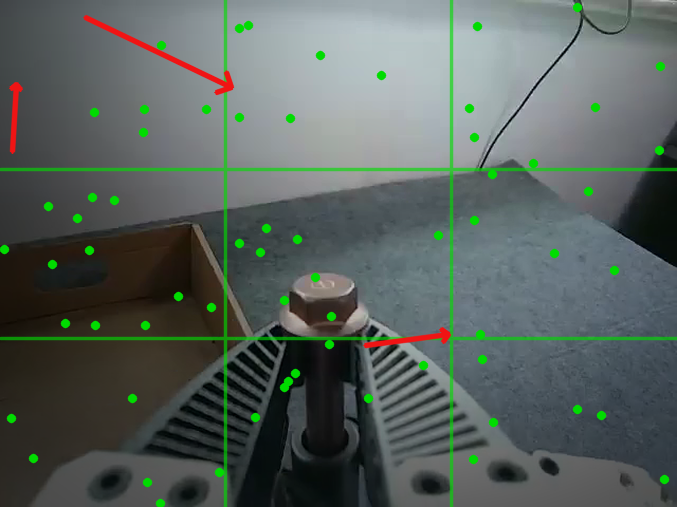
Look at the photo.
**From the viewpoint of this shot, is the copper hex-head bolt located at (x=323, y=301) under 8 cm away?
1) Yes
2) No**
2)

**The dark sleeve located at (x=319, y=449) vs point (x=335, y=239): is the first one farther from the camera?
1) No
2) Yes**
1)

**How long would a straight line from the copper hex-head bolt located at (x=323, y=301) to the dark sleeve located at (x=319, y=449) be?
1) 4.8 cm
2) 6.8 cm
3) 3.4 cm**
1)

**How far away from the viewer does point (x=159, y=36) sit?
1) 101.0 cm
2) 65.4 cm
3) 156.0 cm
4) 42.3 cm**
4)

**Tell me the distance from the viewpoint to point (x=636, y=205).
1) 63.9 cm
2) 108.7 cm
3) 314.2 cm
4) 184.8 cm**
2)

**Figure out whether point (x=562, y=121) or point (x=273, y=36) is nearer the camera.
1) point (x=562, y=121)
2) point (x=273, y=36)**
2)

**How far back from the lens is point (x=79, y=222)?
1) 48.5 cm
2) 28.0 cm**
1)

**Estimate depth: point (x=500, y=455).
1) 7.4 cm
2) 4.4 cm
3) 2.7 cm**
1)

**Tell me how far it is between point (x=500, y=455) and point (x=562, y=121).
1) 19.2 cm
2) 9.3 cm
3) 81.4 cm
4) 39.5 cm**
3)

